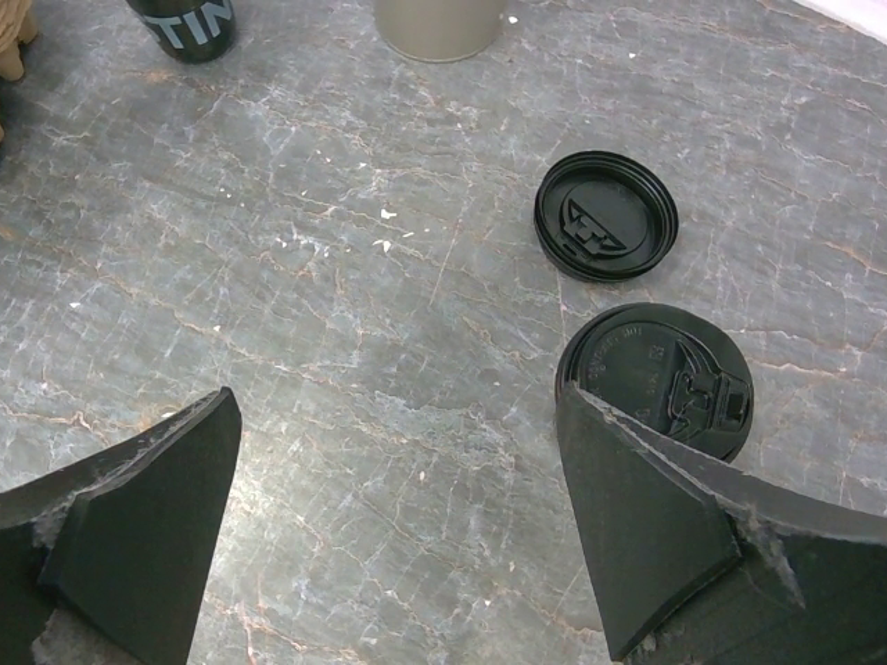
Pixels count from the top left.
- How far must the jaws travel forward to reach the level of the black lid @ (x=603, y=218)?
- around 23.0 cm
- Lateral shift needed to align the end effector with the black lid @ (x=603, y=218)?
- right: 13.5 cm
